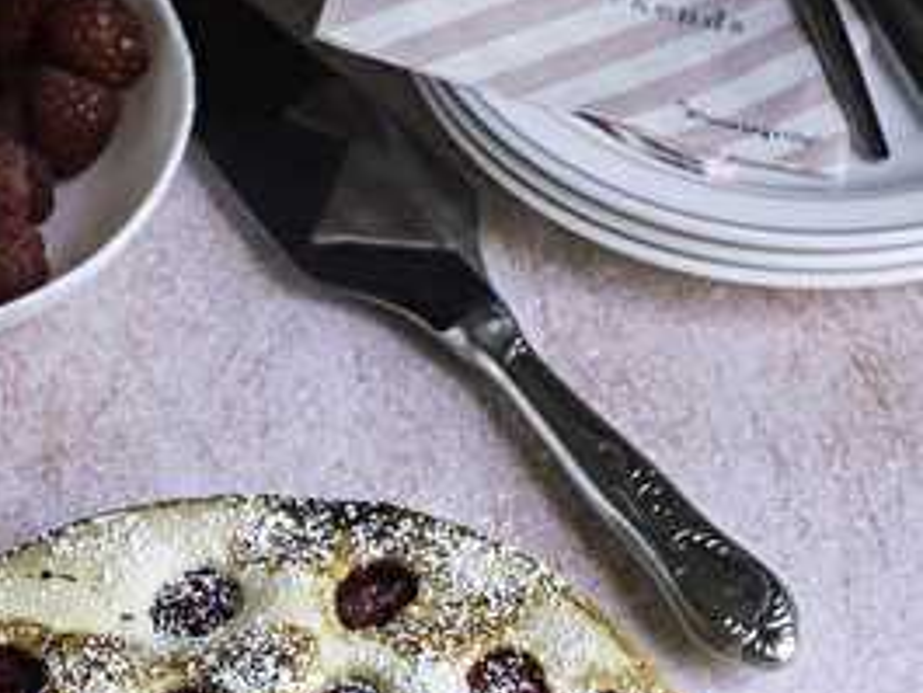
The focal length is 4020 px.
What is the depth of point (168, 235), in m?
0.960
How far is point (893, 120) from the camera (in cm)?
95.4
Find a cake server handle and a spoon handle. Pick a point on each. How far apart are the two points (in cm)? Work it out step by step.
Cake server handle: pixel (639, 503), depth ≈ 90.5 cm
Spoon handle: pixel (823, 19), depth ≈ 96.1 cm
Offset in the image plane ≈ 12.6 cm
Depth offset = 96.1 - 90.5 = 5.6 cm
Total distance = √(offset in the image plane² + depth offset²) = √(12.6² + 5.6²) = 13.8 cm
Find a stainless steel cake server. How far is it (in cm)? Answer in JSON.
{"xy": [447, 290], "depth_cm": 93.7}
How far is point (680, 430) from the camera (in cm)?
93.4
